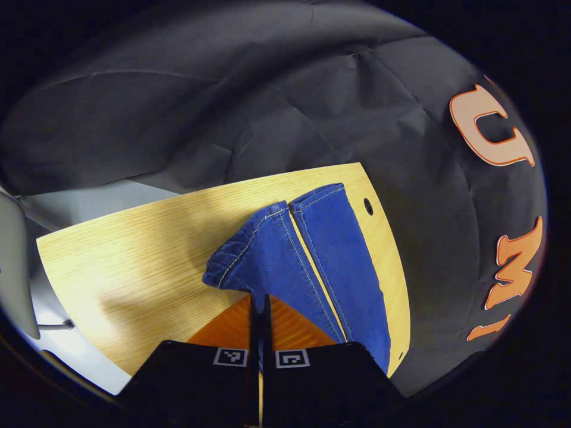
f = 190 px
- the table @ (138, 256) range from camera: 13 centimetres.
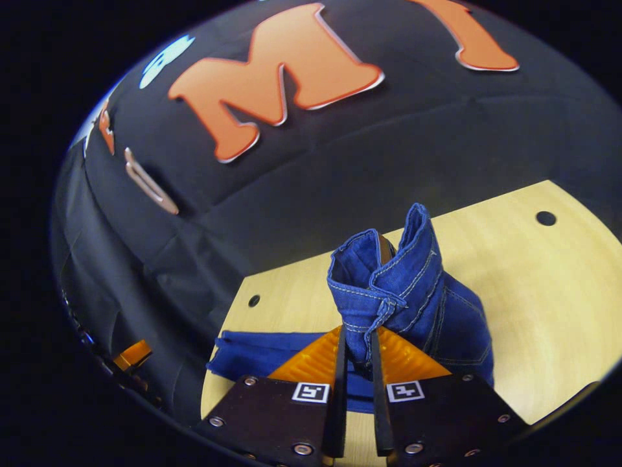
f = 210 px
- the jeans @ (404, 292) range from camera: 11 centimetres.
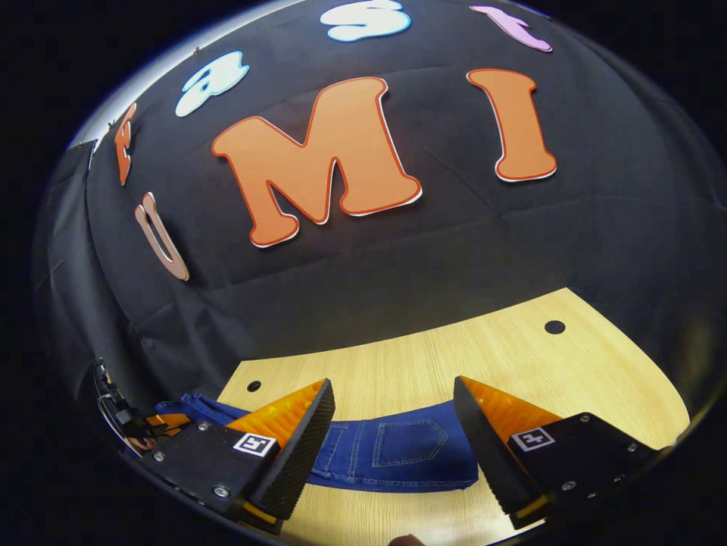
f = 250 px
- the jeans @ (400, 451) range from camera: 28 centimetres.
